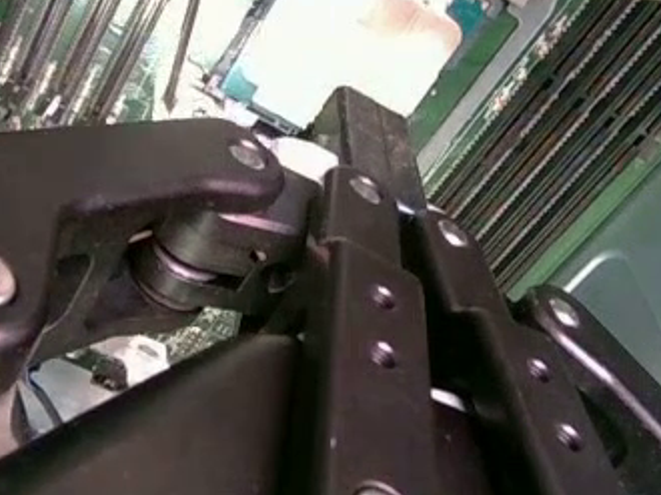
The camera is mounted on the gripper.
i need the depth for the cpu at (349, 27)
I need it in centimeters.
18.7 centimetres
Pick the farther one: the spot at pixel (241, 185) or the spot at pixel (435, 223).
The spot at pixel (435, 223)
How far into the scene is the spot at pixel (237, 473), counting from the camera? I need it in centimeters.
7.2 centimetres
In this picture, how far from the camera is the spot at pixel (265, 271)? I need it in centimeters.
11.7 centimetres
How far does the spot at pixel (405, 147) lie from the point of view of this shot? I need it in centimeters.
15.7 centimetres
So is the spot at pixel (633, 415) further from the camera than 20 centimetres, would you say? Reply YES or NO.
NO
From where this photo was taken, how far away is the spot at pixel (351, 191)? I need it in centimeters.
12.3 centimetres
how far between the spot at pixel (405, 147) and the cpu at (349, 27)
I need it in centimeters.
4.6 centimetres
